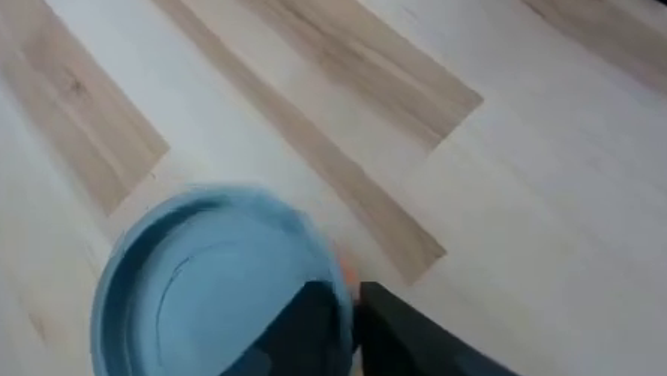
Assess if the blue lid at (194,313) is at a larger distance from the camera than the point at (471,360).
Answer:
yes
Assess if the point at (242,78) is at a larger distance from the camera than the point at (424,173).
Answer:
yes
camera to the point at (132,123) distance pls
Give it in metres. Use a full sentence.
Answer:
The point at (132,123) lies at roughly 0.183 meters from the camera.
